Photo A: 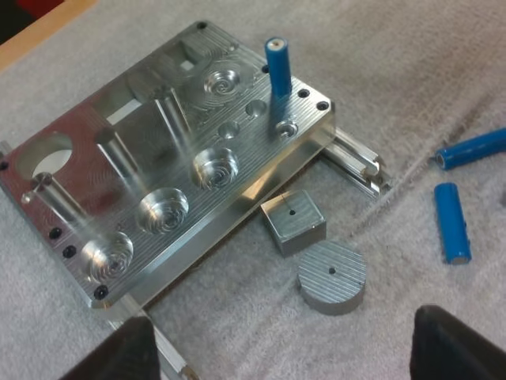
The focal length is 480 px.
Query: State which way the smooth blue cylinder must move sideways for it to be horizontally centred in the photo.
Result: left
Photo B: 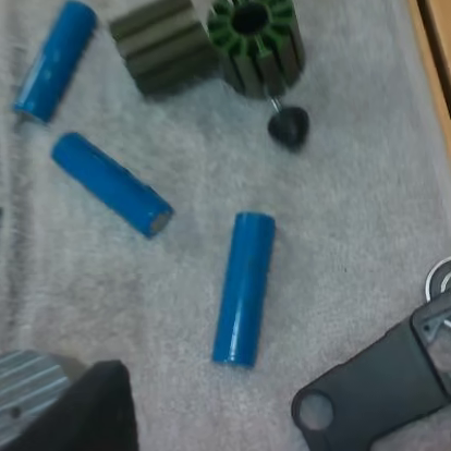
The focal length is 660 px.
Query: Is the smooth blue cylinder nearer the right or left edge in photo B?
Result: left
